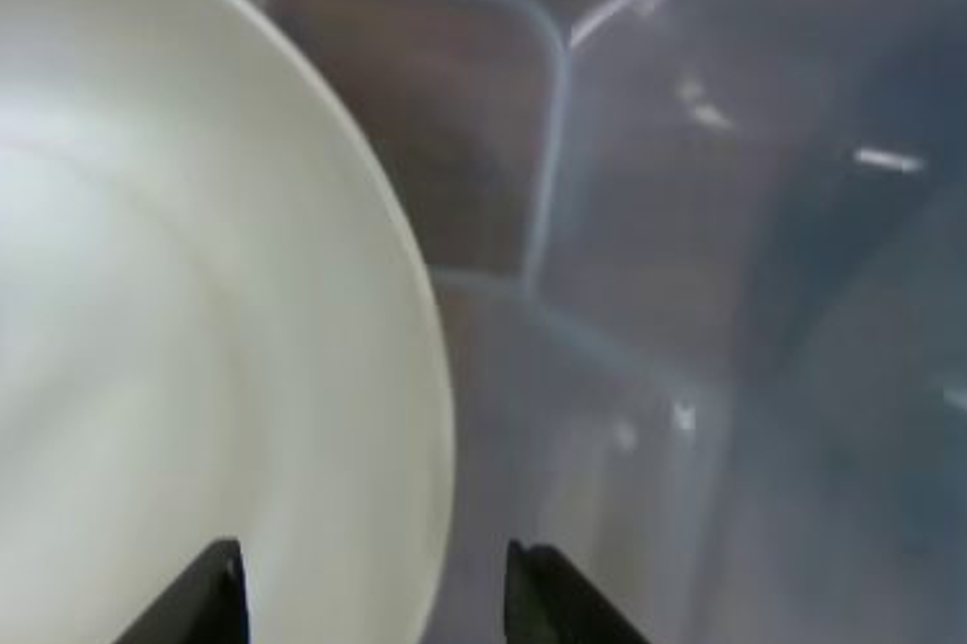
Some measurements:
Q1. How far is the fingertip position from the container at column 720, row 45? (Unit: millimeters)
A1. 165 millimeters.

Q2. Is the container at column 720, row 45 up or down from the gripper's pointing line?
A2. Up.

